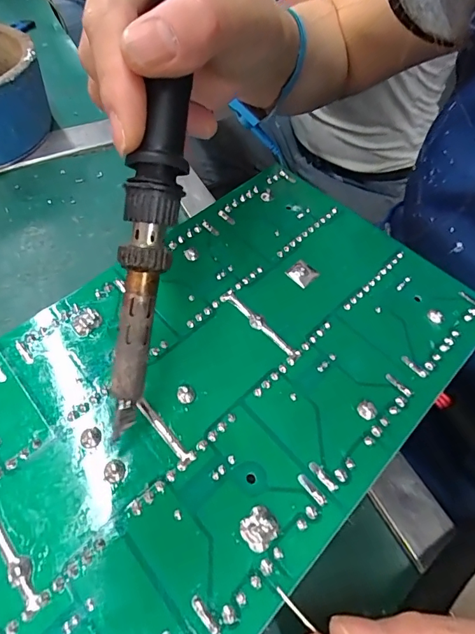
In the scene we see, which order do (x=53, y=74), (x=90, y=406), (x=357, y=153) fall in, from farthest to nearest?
(x=357, y=153) > (x=53, y=74) > (x=90, y=406)

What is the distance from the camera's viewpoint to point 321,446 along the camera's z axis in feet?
0.574

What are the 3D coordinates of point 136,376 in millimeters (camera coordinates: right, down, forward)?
(-35, 19, 150)

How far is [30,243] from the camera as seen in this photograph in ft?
0.875

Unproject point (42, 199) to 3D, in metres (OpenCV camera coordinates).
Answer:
(-0.140, -0.085, 0.288)

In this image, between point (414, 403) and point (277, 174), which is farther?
point (277, 174)

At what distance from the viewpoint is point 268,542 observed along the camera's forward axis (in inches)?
6.19

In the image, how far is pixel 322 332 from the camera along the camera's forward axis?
199mm

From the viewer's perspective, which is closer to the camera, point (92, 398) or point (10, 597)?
point (10, 597)

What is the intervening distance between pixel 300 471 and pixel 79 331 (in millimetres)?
104

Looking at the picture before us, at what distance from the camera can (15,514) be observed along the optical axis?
5.92 inches

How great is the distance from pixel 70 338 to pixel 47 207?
0.148m

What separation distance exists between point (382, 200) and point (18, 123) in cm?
76.0

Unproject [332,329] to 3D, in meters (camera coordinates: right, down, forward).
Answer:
(0.041, 0.004, 0.200)

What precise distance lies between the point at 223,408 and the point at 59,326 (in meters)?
0.078

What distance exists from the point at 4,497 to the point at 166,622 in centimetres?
6.5

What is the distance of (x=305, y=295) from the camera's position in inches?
8.26

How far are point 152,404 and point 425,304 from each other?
0.133 m

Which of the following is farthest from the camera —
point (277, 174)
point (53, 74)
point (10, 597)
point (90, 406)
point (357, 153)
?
point (357, 153)

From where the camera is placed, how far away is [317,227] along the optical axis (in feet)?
0.756

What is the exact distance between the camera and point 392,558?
21.3 centimetres

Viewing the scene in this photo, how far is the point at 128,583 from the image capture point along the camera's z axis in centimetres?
14.7
